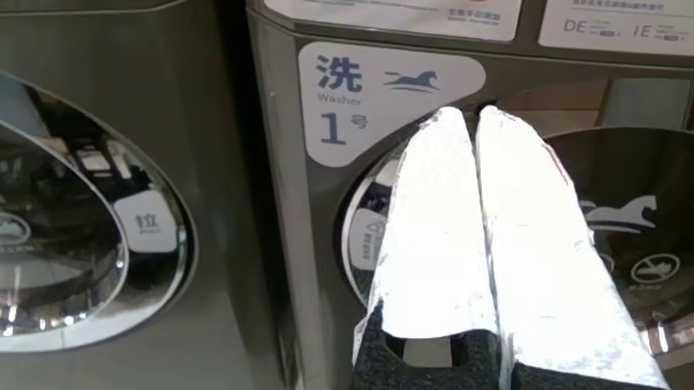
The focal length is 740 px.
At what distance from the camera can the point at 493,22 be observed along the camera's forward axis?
21.03 inches

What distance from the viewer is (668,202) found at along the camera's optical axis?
0.712 meters

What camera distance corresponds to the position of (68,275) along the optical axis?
2.992 ft

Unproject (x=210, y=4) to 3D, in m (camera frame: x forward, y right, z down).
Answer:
(0.620, -0.111, -0.157)

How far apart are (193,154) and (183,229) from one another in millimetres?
122

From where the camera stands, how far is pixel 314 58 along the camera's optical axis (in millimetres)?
592

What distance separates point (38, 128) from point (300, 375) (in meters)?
0.722

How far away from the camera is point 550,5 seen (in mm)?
513

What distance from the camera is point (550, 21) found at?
0.524 m

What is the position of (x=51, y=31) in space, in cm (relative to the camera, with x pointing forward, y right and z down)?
(61.2, -23.4, -13.0)

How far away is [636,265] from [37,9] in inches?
24.83

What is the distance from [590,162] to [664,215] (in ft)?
0.412

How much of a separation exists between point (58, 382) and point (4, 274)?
270 mm

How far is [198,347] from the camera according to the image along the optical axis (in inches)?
41.28

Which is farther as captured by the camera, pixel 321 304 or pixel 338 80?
pixel 321 304

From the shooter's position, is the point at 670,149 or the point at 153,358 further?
the point at 153,358

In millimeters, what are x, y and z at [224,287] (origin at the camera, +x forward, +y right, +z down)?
(936, -148, 112)

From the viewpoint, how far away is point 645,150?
650 mm

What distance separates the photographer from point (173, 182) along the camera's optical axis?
0.773 meters

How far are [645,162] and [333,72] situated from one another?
0.973 feet
